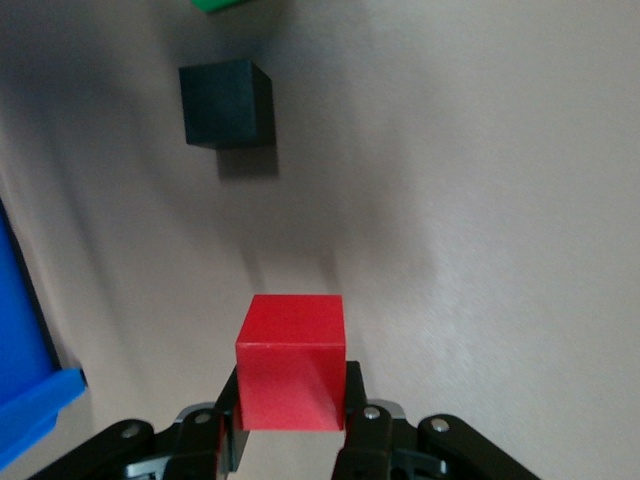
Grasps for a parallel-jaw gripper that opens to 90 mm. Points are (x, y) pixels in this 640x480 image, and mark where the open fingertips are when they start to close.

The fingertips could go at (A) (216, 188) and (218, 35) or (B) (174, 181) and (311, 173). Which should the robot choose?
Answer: A

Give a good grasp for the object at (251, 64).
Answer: [[220, 31], [267, 189]]

